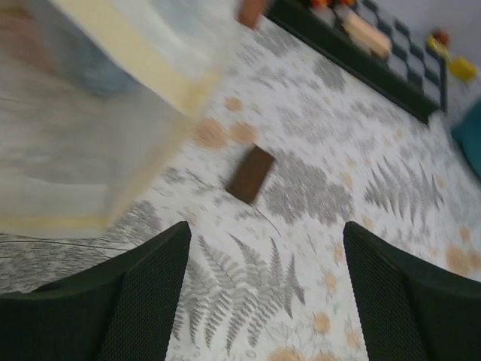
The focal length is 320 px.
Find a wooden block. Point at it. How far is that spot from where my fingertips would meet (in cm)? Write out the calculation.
Where the fingertips would meet: pixel (268, 224), depth ≈ 14.9 cm
Wooden block: pixel (246, 184), depth ≈ 31.8 cm
Forward = object depth - fingertip depth = 31.8 - 14.9 = 16.9 cm
Right of the fingertips ≈ -2.4 cm
Down from the fingertips ≈ -1.8 cm
Distance = √(forward² + right² + down²) = √(16.9² + (-2.4)² + (-1.8)²) = 17.2 cm
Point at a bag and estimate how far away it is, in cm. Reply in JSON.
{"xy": [86, 75], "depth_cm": 28.0}
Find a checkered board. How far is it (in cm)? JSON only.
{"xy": [413, 62], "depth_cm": 52.4}
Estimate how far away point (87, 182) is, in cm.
25.9
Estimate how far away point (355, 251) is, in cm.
13.4
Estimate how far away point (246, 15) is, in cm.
43.0
